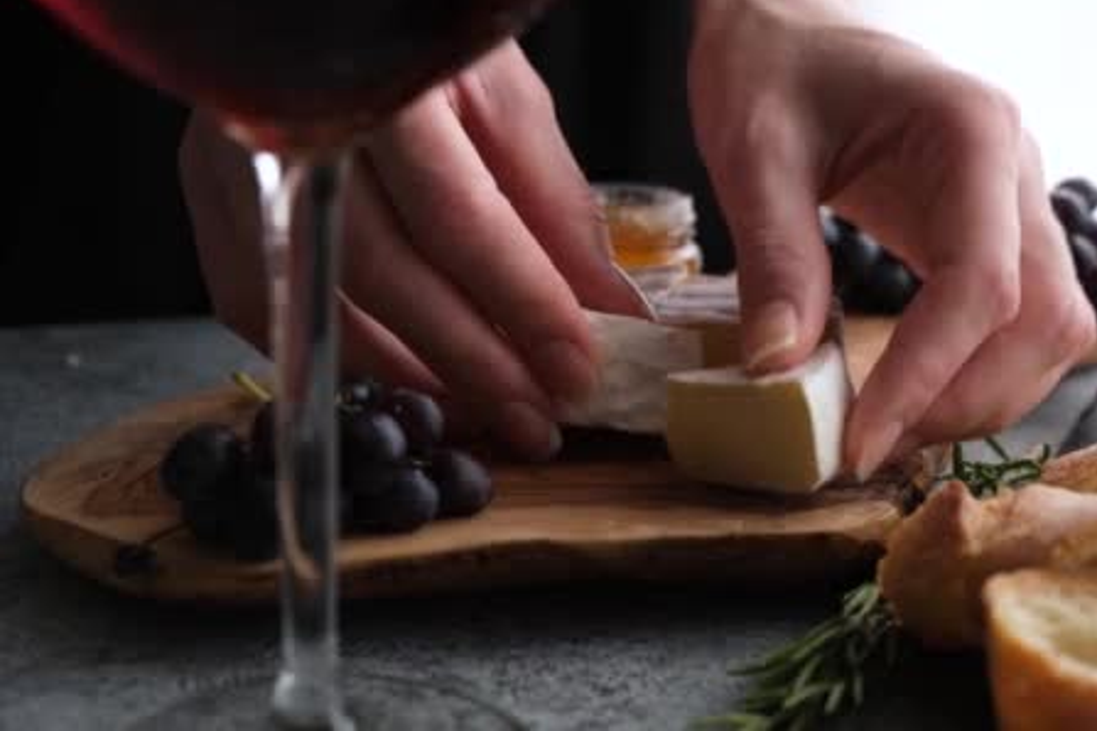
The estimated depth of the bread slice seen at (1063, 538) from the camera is 67.0cm.
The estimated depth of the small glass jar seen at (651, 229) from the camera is 102.7cm.
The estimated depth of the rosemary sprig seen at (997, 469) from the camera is 77.9cm.
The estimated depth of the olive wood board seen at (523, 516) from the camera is 74.1cm.
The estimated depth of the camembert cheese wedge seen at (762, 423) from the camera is 74.7cm.
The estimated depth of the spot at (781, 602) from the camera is 73.4cm.
